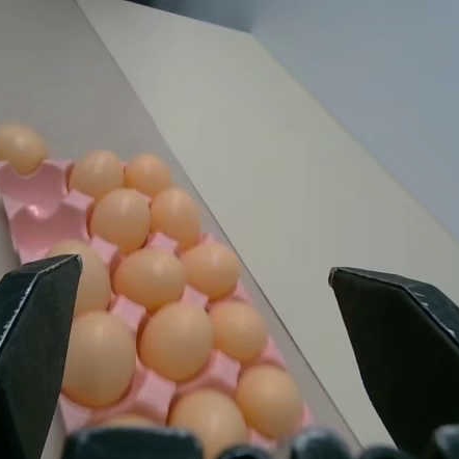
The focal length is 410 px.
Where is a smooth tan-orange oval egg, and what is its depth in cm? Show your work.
Position in the image: (99, 371)
Opposite edges: (93, 406), (108, 314)
Size in pixels = sqrt((108 - 93)^2 + (406 - 314)^2) = 93 px
Real size ≈ 4.4 cm
Depth = focal length * real size / size in pixels = 410 * 4.4 / 93 = 19.4 cm
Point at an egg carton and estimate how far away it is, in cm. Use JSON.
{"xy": [46, 215], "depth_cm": 27.4}
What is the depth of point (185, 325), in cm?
22.5
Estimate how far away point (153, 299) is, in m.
0.239
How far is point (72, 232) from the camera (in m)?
0.270
